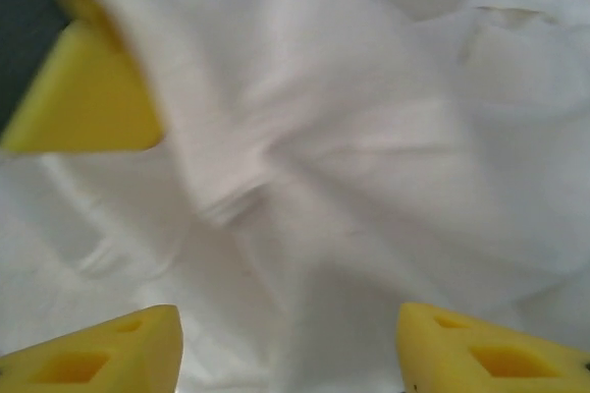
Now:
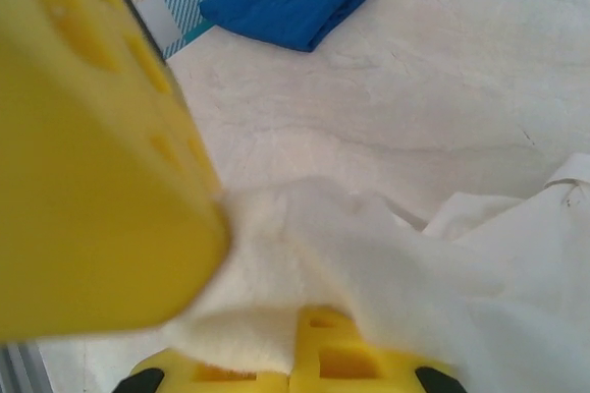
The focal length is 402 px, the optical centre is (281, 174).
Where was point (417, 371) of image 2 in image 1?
on the gripper
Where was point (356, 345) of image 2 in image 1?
moved
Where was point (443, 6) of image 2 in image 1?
out of view
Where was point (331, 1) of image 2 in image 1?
out of view
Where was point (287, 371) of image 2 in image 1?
moved
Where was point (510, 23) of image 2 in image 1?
out of view
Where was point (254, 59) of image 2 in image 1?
out of view
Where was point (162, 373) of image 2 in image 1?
on the gripper
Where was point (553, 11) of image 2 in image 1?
out of view
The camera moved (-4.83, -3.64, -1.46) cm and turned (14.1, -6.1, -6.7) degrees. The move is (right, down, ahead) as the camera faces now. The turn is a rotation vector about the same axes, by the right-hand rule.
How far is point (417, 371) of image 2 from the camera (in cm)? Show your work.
Same point in image 1: it moves with the camera, so can't triangulate
Depth by eye ≈ 6.1 cm
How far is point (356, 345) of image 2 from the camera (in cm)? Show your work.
Same point in image 1: it moved, so can't triangulate
Depth by eye ≈ 7.0 cm
